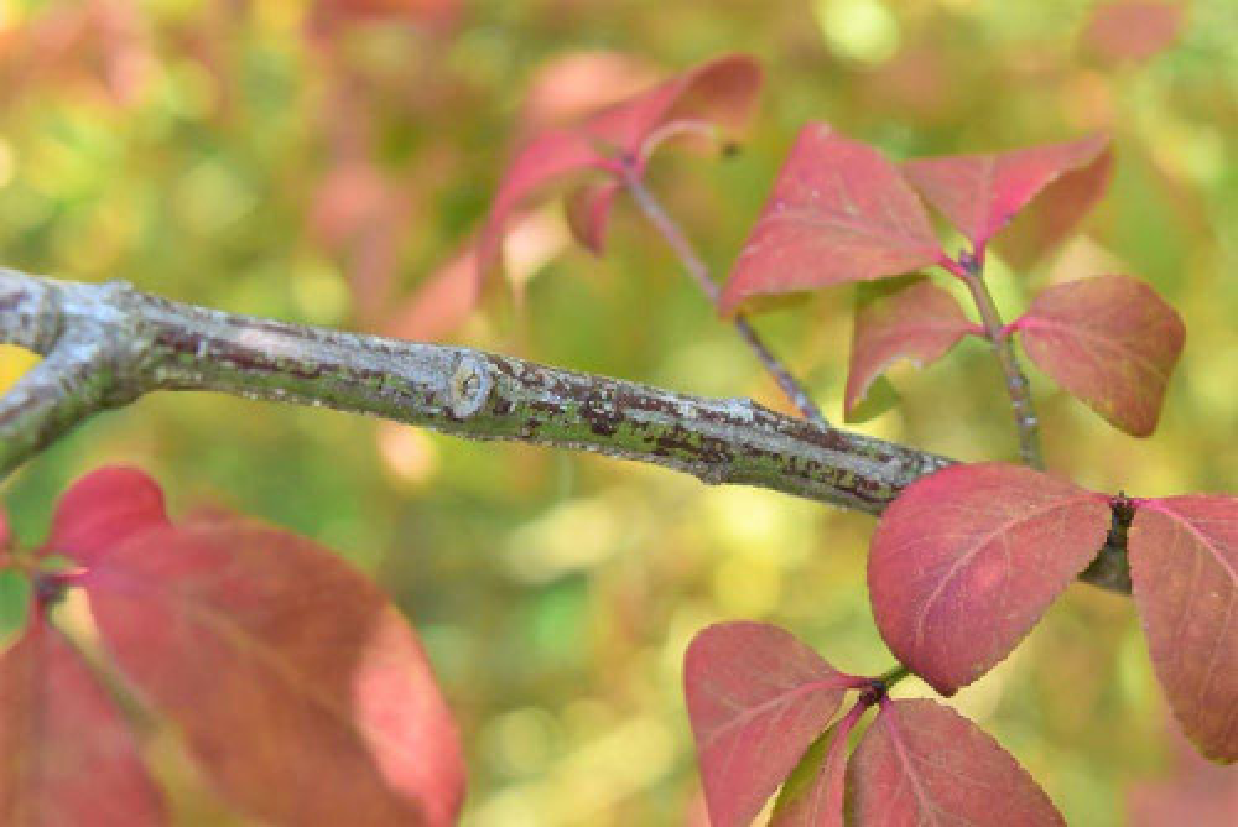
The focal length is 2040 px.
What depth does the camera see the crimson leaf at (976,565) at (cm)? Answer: 27
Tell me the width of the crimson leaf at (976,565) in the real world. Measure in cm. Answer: 3
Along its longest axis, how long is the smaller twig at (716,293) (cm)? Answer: 6
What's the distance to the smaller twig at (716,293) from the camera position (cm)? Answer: 34
